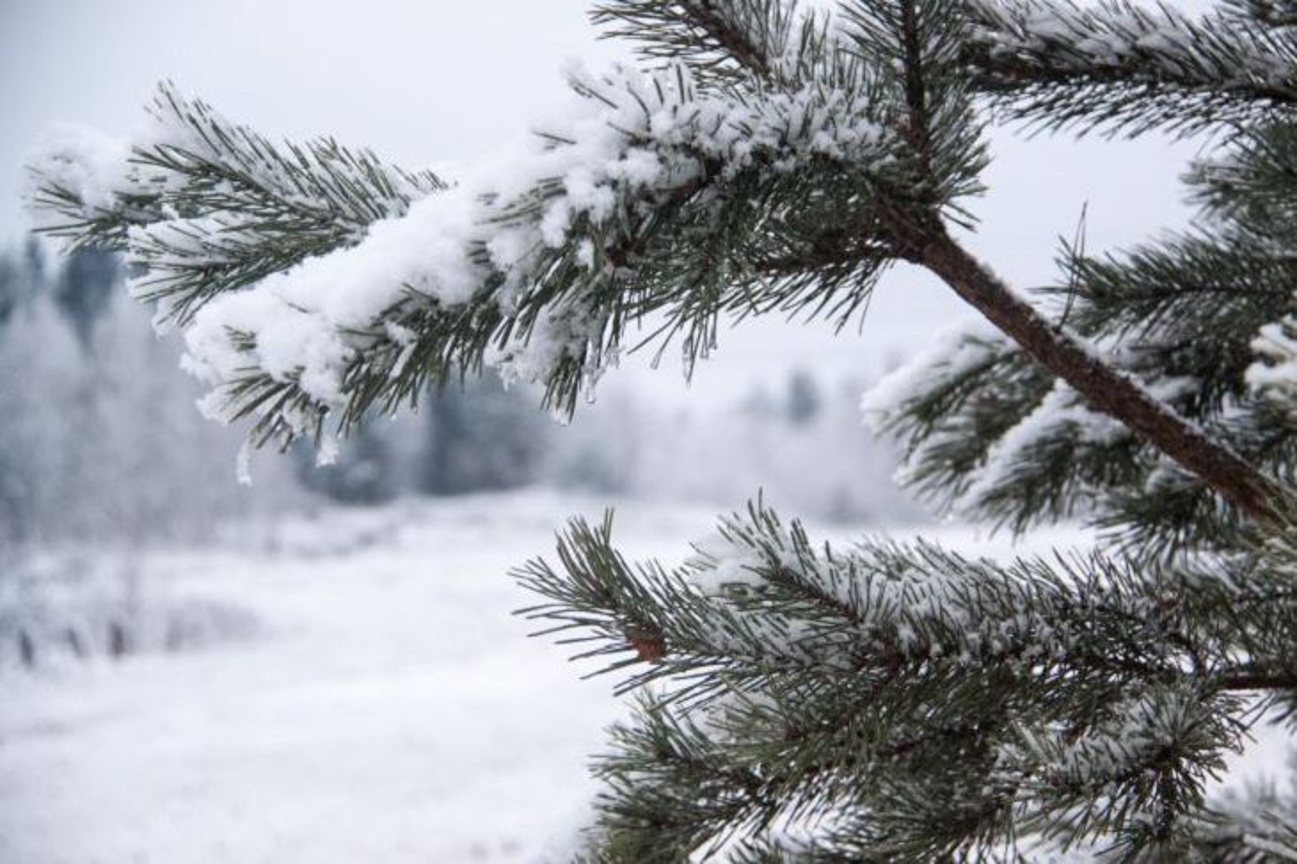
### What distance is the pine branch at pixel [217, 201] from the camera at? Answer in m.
0.515 m

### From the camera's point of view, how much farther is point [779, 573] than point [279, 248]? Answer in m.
0.082 m

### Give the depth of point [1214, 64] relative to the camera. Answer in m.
0.692 m

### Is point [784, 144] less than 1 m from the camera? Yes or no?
yes

